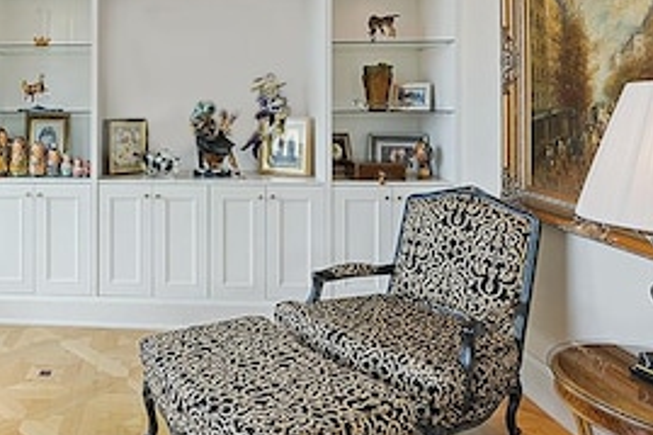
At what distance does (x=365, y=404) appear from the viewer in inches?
85.2

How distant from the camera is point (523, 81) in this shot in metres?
3.42

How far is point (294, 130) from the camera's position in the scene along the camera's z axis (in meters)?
4.19

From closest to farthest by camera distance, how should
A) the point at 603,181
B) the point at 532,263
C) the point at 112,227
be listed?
the point at 603,181
the point at 532,263
the point at 112,227

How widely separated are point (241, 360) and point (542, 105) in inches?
71.8

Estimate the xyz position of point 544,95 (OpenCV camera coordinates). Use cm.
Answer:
(92, -56, 325)

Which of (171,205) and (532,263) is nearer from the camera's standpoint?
(532,263)

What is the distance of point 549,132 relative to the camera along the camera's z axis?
3.23 meters

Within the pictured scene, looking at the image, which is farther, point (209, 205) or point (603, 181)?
point (209, 205)

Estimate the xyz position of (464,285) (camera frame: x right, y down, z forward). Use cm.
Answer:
(55, 28, 318)

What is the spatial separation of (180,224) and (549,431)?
209cm

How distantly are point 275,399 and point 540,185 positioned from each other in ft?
5.84

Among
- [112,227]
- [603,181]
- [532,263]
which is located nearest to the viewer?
[603,181]

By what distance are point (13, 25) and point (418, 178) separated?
2.84 m

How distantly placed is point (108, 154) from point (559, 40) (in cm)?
258

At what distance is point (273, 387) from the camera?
219 centimetres

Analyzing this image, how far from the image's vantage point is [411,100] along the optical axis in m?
4.33

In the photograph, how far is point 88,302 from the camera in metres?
3.91

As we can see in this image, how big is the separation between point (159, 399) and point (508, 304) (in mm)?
1471

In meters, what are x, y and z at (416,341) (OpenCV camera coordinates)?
(0.29, 0.44, 2.68)

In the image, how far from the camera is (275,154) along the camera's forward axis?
4.22 m

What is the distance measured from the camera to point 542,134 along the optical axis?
3.29m

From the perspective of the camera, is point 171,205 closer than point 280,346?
No
